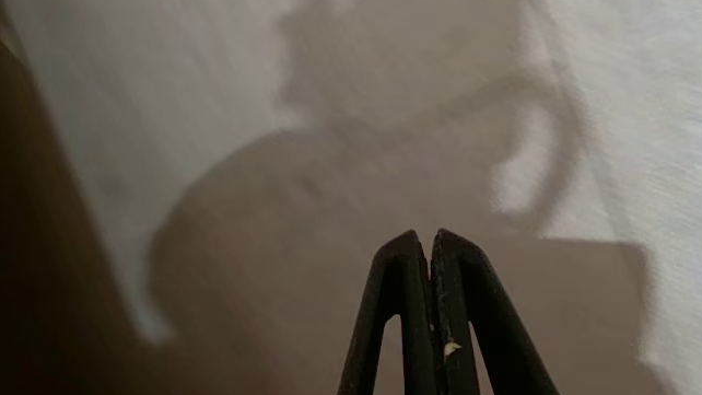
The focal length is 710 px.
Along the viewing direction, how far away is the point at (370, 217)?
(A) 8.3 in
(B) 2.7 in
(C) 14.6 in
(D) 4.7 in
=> A
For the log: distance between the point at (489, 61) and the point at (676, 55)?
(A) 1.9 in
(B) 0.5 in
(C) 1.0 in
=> A
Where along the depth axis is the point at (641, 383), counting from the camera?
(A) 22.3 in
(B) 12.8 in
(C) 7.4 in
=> C
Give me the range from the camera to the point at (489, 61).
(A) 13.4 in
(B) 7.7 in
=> B
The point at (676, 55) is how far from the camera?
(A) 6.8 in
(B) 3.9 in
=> A
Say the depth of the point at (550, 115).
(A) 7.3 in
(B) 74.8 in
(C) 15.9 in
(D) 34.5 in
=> A
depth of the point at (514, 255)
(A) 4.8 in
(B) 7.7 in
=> B
